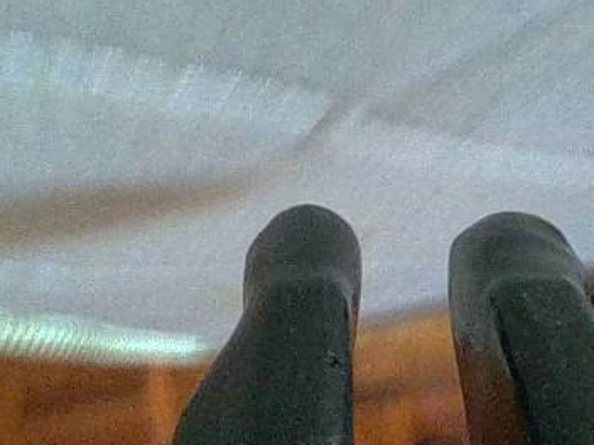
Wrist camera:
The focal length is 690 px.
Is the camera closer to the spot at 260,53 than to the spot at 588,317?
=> no
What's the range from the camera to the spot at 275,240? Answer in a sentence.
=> I'd estimate 90 millimeters.
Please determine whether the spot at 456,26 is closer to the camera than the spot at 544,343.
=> no
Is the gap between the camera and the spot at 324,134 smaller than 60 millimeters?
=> no
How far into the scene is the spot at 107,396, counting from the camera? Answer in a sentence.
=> Its depth is about 695 millimeters.
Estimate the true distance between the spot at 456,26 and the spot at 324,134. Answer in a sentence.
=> I get 41 millimeters.
